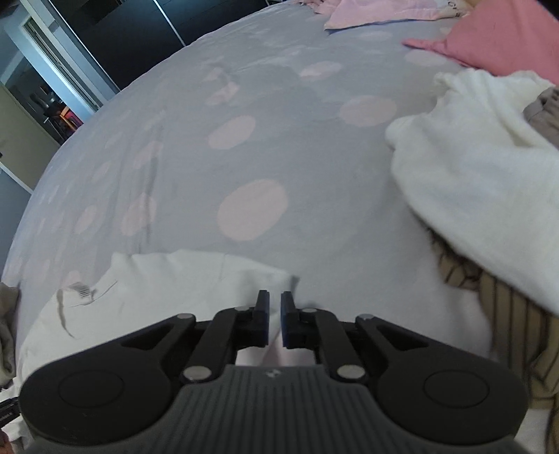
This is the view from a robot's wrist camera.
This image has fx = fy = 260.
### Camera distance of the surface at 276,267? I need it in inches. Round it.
~8in

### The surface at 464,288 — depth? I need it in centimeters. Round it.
~14cm

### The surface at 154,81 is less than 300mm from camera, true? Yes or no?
No

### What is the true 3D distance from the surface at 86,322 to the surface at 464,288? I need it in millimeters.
~397mm

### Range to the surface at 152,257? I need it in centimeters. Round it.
~25cm

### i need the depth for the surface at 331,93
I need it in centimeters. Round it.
~31cm

